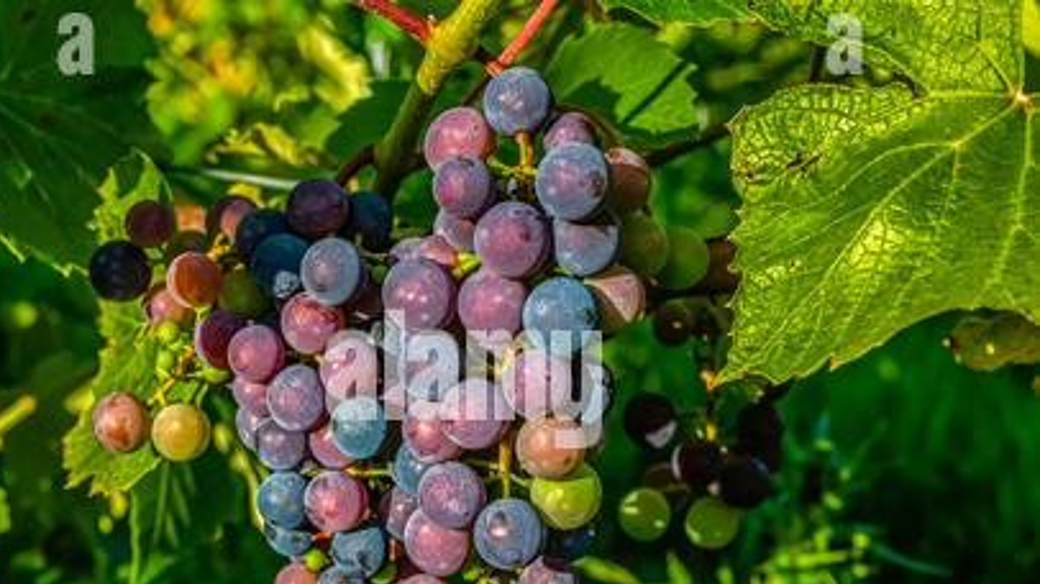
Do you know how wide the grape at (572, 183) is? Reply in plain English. The grape at (572, 183) is approximately 1.5 cm in width.
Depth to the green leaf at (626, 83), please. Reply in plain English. The range from the camera to the green leaf at (626, 83) is 68.2 cm.
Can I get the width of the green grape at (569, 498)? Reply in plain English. A grasp on the green grape at (569, 498) requires a jaw opening of about 1.5 cm.
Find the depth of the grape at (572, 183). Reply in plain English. The distance from the camera to the grape at (572, 183) comes out to 54.2 cm.
